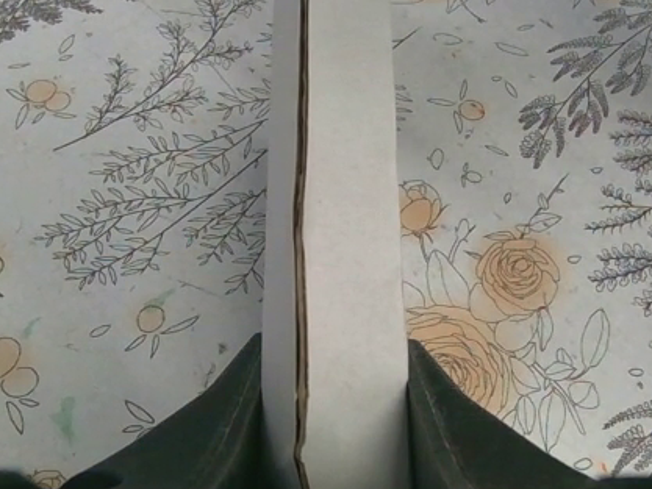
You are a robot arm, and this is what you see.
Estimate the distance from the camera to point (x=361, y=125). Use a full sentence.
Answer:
Seen from the camera, point (x=361, y=125) lies at a depth of 137 mm.
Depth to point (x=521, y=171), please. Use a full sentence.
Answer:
The distance between the lens and point (x=521, y=171) is 232 mm.
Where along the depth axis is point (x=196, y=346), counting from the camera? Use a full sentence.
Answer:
The camera's distance to point (x=196, y=346) comes out to 197 mm.
